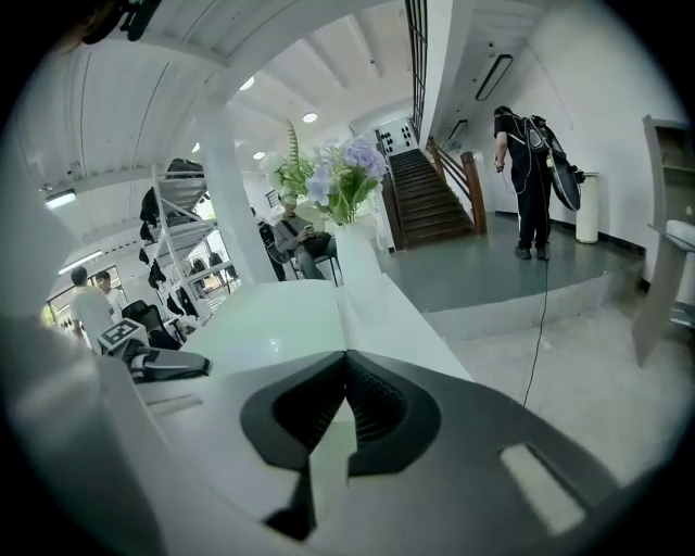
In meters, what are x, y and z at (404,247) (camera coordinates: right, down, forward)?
(0.924, -0.440, 2.635)

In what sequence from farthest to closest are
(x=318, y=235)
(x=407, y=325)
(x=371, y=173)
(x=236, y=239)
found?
(x=318, y=235) → (x=236, y=239) → (x=407, y=325) → (x=371, y=173)

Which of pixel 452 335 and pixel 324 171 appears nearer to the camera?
pixel 324 171

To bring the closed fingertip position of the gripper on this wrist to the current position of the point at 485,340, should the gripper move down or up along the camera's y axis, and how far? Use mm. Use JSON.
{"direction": "down", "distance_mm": 405}

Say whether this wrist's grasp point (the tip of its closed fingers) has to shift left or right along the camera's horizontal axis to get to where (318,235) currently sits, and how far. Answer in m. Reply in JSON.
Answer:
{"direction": "left", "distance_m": 0.290}

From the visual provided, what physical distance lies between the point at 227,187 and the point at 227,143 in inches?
18.50

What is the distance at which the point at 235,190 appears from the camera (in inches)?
45.03

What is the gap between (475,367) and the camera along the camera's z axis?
0.755 meters

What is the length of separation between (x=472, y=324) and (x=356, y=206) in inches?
44.86

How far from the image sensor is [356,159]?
0.175 metres

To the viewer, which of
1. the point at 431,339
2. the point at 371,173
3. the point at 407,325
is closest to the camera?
the point at 371,173

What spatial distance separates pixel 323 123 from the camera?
16.995ft

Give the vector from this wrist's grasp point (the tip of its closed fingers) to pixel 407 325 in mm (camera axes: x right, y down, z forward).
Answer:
(120, 47, 191)

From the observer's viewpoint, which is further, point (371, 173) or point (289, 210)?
point (289, 210)

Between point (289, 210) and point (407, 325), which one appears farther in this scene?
point (289, 210)

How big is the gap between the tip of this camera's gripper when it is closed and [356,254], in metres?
0.197

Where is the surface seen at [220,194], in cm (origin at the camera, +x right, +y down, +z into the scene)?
(-102.3, -62.8, 104.2)

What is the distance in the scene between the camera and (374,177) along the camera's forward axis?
0.206 m

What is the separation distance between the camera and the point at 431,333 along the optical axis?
0.835 feet

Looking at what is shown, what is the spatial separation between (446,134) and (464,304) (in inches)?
174.15

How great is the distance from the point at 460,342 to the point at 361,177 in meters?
1.240

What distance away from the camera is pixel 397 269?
1940 millimetres

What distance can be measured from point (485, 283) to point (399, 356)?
4.179 ft

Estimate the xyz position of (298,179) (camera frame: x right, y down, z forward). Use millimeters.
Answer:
(-85, -157, 247)

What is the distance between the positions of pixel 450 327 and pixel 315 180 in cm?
117.1

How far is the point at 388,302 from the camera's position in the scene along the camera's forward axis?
39.5 centimetres

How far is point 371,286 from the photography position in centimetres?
29.9
